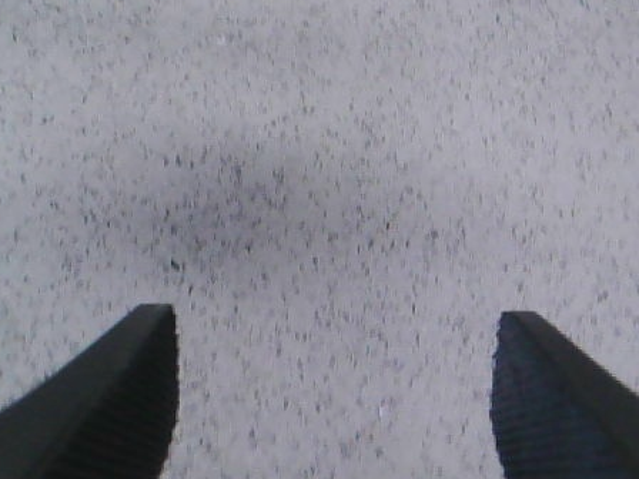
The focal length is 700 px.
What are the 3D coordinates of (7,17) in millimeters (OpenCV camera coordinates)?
(-153, -109, 345)

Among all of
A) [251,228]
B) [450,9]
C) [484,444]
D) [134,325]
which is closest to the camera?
[134,325]

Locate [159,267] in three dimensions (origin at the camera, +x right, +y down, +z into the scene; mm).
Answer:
(-71, 12, 315)

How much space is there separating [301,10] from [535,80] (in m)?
0.124

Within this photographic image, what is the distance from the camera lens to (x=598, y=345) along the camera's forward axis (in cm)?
31.3

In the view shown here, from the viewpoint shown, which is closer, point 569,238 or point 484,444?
point 484,444

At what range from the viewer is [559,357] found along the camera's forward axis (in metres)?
0.097

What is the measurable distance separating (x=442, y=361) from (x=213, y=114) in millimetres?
156

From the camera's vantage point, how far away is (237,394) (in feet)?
0.991

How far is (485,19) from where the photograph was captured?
356 mm

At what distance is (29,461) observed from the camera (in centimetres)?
7.2

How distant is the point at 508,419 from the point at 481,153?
0.789 feet

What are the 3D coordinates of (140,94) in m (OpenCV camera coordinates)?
(-0.086, -0.070, 0.337)

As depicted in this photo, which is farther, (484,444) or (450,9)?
(450,9)

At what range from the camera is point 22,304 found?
0.308 m

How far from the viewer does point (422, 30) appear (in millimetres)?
353

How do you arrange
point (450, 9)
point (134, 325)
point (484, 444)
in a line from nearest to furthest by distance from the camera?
point (134, 325), point (484, 444), point (450, 9)

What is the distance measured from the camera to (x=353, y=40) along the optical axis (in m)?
0.350

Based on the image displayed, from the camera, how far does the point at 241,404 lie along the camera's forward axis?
30.1 cm

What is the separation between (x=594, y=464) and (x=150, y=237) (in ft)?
0.859

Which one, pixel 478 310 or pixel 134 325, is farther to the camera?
pixel 478 310

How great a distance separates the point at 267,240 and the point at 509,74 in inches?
5.85

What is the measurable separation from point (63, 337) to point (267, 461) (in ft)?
0.329
